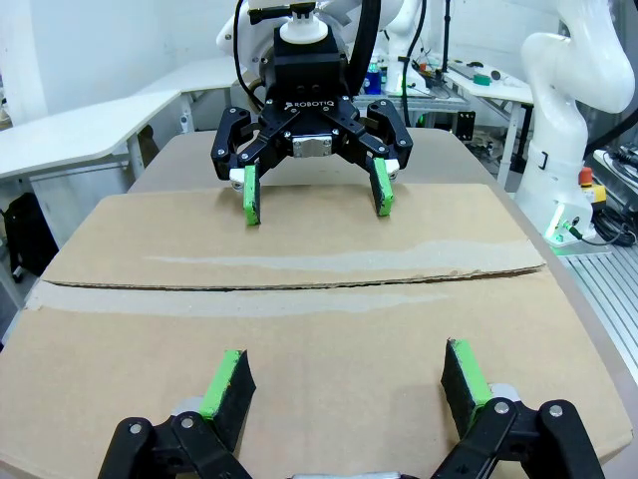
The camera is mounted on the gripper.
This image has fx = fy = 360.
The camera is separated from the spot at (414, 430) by 15.5 cm.
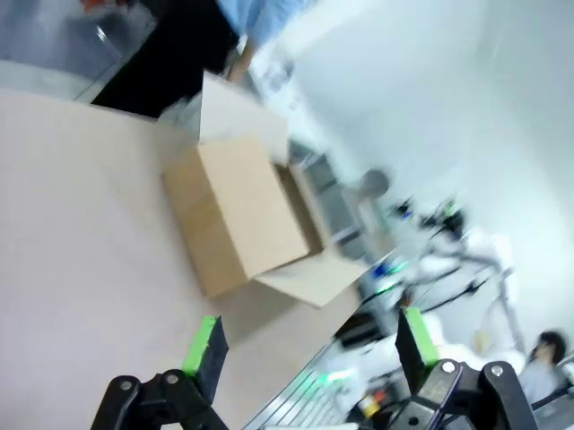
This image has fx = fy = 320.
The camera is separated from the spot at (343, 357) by 101.3 cm.
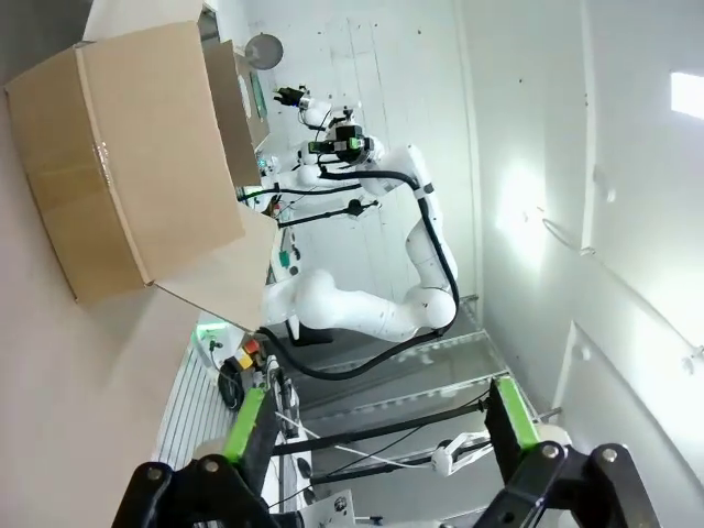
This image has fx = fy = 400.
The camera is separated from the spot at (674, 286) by 166.3 cm.
